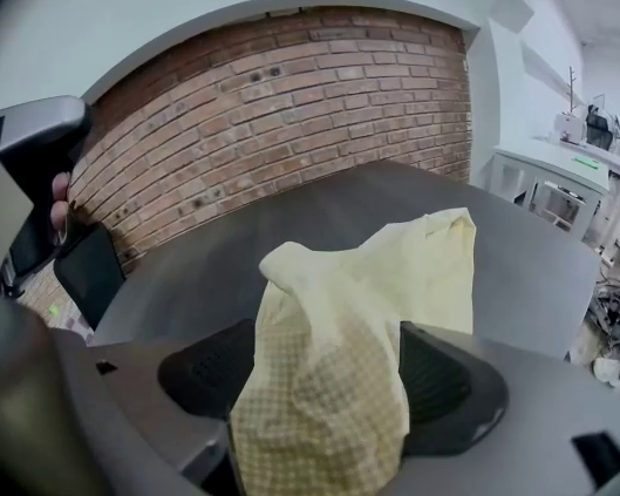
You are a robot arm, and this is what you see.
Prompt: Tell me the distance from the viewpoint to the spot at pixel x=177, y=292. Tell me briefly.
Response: I'd say 376 mm.

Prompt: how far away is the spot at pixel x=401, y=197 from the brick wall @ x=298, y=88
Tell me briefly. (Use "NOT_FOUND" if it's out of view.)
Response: Roughly 522 mm.

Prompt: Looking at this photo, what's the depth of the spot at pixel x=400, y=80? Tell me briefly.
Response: The spot at pixel x=400, y=80 sits about 507 mm away.

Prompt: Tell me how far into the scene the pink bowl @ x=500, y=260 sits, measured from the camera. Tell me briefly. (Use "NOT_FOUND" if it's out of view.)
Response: NOT_FOUND

